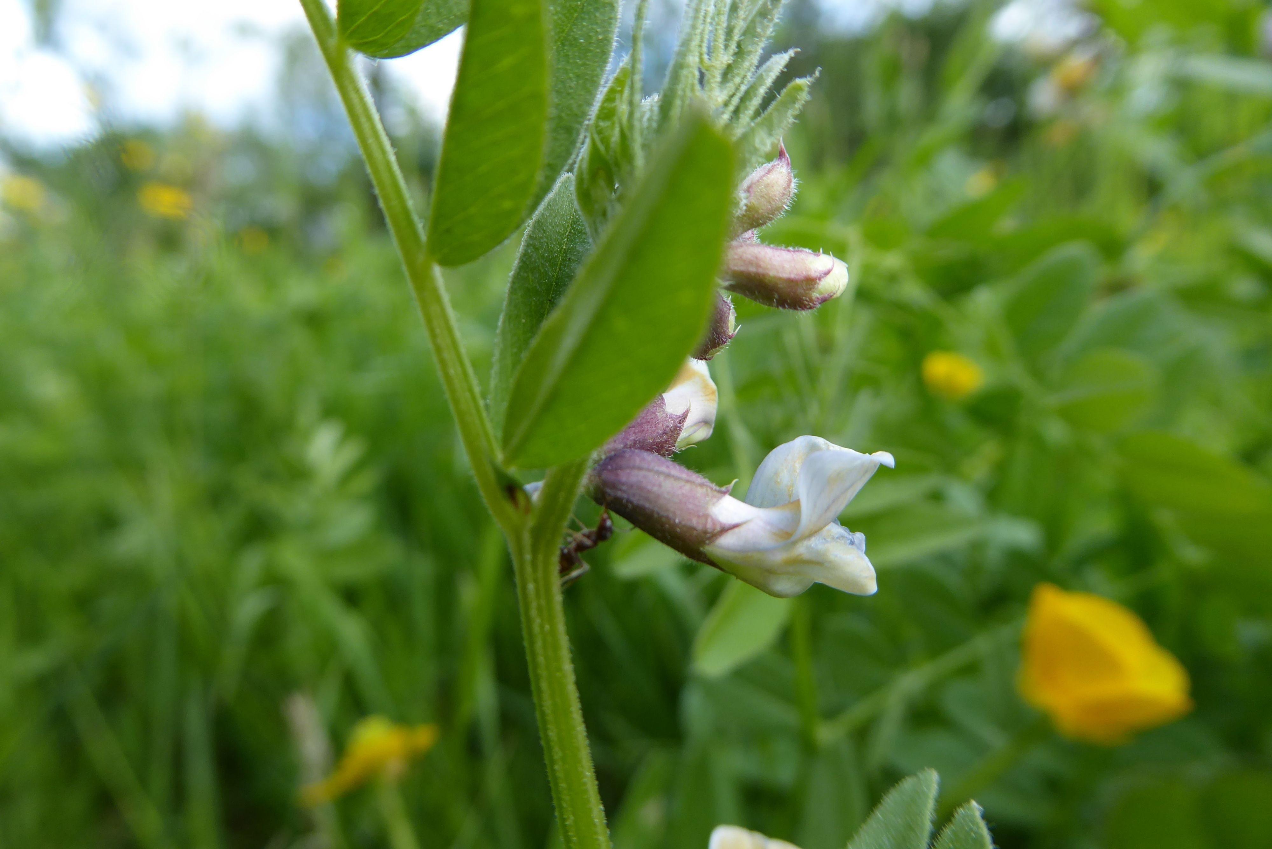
> Is the purple flower bud seen at (660,500) nearer the camera than the surface at (1064,321) is? True or false?
true
> Checking: how far is the blurred yellow flower seen at (1097,668) from my camera right now? [inches] Number only.
4.8
> Calculate the distance from the curled white petal seen at (798,521) to the blurred yellow flower seen at (1097,668). [inches] Number only.
3.1
> What is the distance between the camera and the cluster of flower buds seen at (785,479)? [inches] Number only.
2.4
> Which of these two is further from the camera: the green leaflet seen at (627,308), the surface at (1147,675)?
surface at (1147,675)
> What's the range from the camera to the curled white petal seen at (798,521)? [inches] Number only.
2.3
> What's the camera's distance to the surface at (652,291)? [inches] Number only.
1.8
